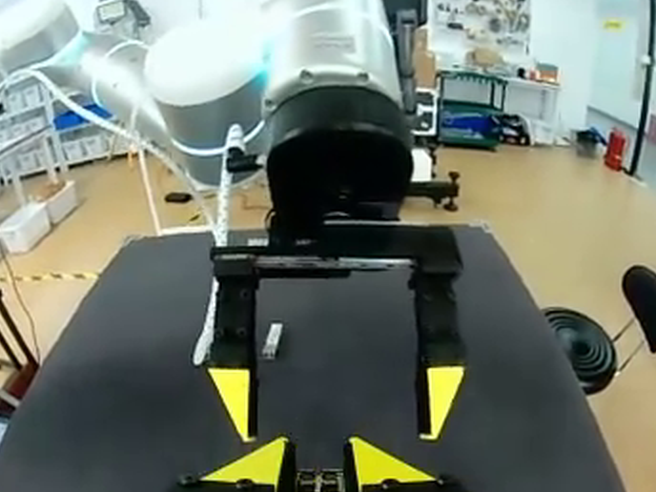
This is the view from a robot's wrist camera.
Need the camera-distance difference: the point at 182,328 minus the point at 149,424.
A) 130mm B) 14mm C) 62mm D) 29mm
A
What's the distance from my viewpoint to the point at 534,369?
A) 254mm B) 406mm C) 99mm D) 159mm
B
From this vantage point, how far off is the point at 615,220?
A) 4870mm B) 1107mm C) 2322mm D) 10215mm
C
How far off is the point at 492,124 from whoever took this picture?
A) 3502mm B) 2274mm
A
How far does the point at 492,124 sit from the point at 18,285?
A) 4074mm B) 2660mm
A
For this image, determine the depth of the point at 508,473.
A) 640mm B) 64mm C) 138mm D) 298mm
D
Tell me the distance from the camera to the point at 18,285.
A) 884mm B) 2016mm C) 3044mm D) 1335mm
B
